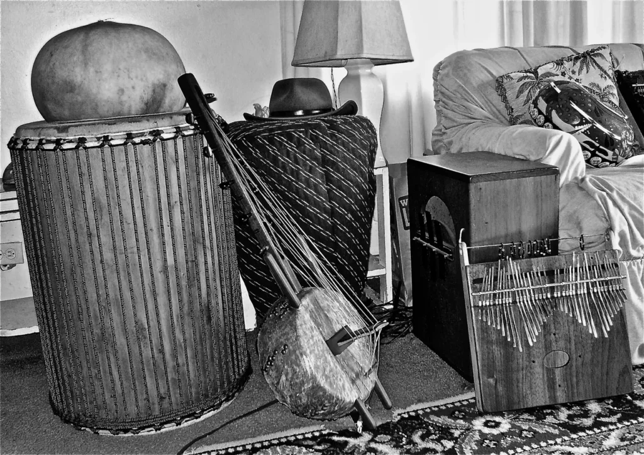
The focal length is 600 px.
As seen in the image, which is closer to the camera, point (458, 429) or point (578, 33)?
point (458, 429)

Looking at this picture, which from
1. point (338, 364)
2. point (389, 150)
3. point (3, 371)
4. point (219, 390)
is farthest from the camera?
point (389, 150)

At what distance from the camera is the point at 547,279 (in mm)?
1389

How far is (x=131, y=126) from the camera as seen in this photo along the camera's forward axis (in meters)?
1.25

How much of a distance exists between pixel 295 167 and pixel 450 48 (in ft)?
4.72

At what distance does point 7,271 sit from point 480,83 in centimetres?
185

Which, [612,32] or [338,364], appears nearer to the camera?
[338,364]

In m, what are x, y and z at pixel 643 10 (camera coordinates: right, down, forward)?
(1.48, -1.00, 2.78)

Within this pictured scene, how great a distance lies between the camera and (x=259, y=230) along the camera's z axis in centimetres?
123

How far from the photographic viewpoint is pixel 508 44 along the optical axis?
2721 millimetres

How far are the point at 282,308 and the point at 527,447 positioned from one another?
1.87 feet

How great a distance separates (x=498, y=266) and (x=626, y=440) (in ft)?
1.42

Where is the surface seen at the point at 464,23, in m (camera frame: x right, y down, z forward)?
(0.62, -0.89, 2.65)

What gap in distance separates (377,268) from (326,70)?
88 centimetres

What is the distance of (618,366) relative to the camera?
4.57ft

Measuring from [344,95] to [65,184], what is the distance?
42.0 inches

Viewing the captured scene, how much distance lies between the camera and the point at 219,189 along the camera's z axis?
143cm

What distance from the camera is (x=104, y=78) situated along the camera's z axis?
1278mm

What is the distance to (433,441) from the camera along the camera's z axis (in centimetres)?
127

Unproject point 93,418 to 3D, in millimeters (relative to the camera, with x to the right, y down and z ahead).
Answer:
(-522, 437, 1380)

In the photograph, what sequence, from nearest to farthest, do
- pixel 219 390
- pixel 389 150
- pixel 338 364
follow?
pixel 338 364
pixel 219 390
pixel 389 150

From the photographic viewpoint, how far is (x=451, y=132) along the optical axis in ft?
6.98
